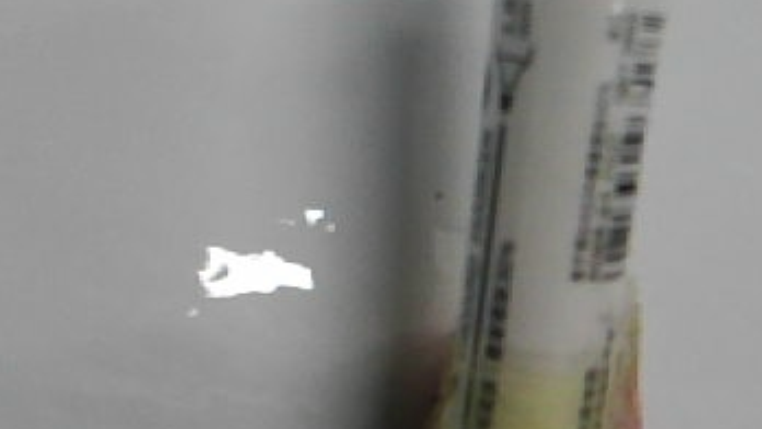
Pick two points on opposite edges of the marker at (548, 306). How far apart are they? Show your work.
Actual size ≈ 1.6 cm
Opposite edges: (465, 295), (632, 318)
Apparent size = sqrt((632 - 465)^2 + (318 - 295)^2) = 169 px
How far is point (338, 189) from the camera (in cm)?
11.6
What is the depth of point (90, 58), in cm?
10.3
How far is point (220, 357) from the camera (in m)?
0.111
